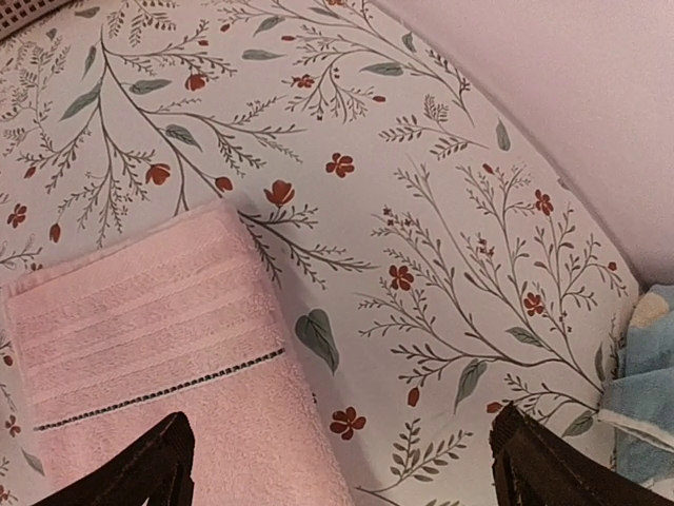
1. Along the tool's pointing axis, how far past the tip is the pink towel located at 162,324? Round it. Write numbers in words.
Six centimetres.
2. To center the gripper on the pink towel located at 162,324, go left or right?
Left.
